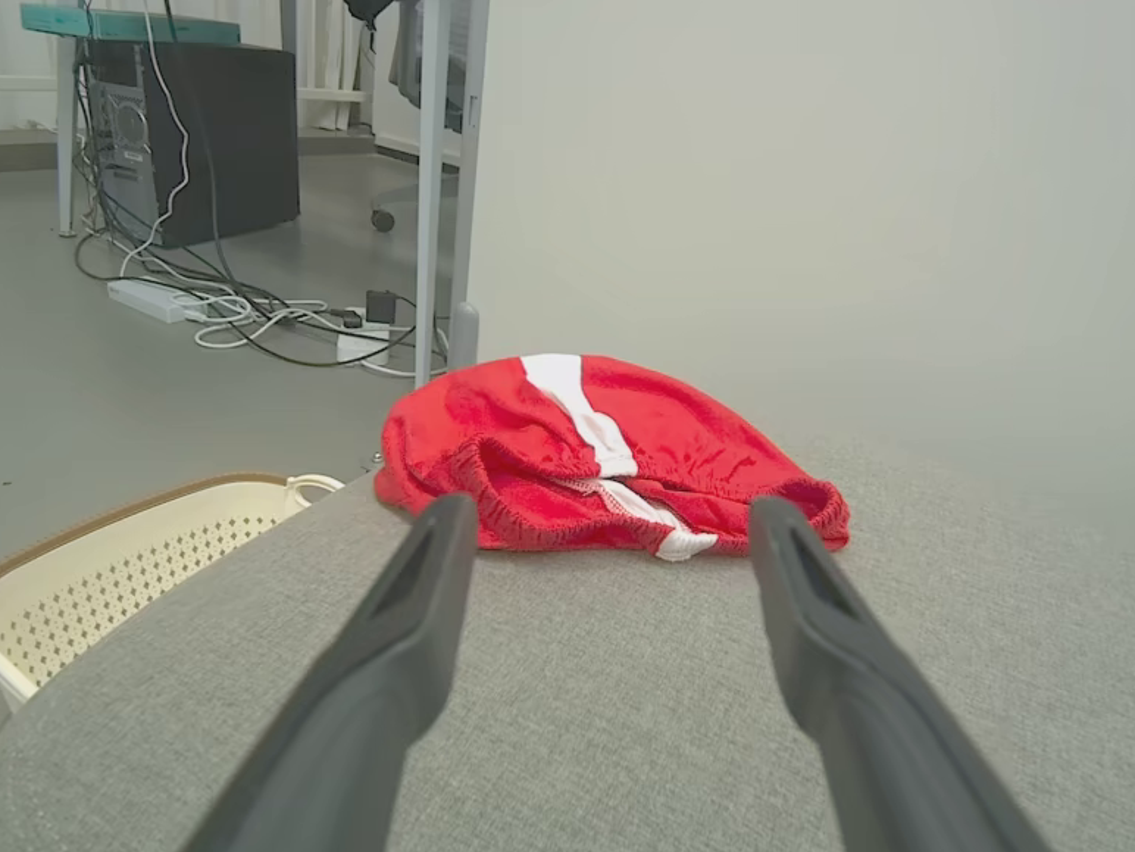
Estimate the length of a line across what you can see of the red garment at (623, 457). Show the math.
Real size ≈ 24.1 cm
Edges: (382, 442), (799, 468)
Size in pixels = √((799 - 382)² + (468 - 442)²) = 418 px
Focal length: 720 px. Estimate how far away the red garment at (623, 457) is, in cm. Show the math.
Distance = focal length · real size / size in pixels = 720 · 24.1 / 418 = 41.5 cm
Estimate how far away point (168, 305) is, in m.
1.508
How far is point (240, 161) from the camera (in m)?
1.951
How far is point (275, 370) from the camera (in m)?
1.377
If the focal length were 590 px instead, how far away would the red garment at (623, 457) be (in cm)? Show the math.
Distance = focal length · real size / size in pixels = 590 · 24.1 / 418 = 34.0 cm
